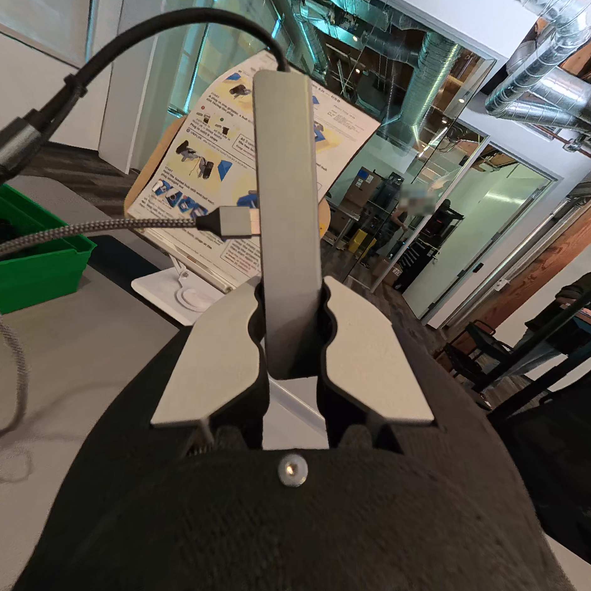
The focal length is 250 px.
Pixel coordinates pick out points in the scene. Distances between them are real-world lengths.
Give me the direct distance from the point at (434, 88) to the point at (408, 52).
0.67 m

What's the depth of the point at (503, 188) in this frame?
3.74 m

Depth-wise, the point at (457, 333) or the point at (577, 447): which comes first?
the point at (577, 447)

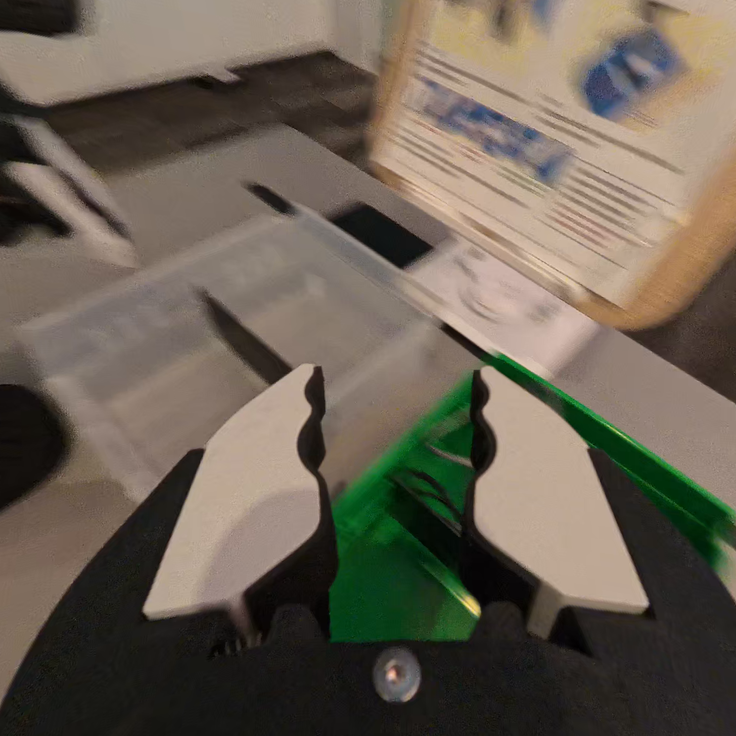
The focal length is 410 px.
Give me the direct distance from the point at (211, 127) to the point at (260, 578).
2.82 m

What's the depth of the point at (292, 222) in this frame?
0.47 m

Depth-wise, the point at (33, 499) or the point at (330, 48): which comes first?
the point at (33, 499)

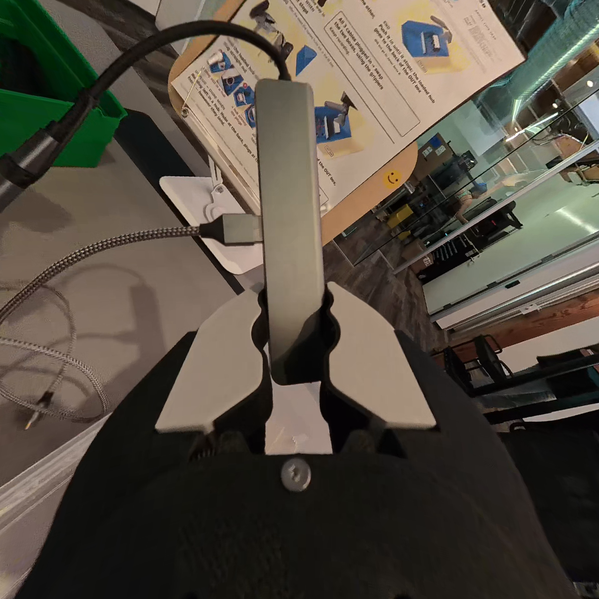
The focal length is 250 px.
Give me the direct distance from the point at (581, 214) to the point at (591, 324).
1.45 m

What's the depth of the point at (256, 80) in this frame?
0.35 m

Depth-wise, the point at (583, 453) or the point at (99, 303): which comes first?
the point at (99, 303)

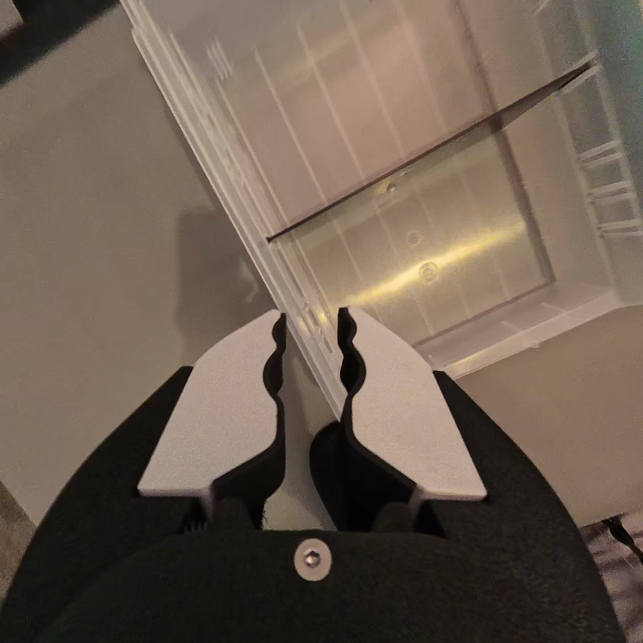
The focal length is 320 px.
Give me the direct distance from the point at (361, 368) to the point at (460, 364).
0.17 m

What's the depth of the point at (361, 368) in this frame?
0.09 m

Depth-wise, the point at (515, 155) or the point at (263, 336): which comes first?
the point at (263, 336)

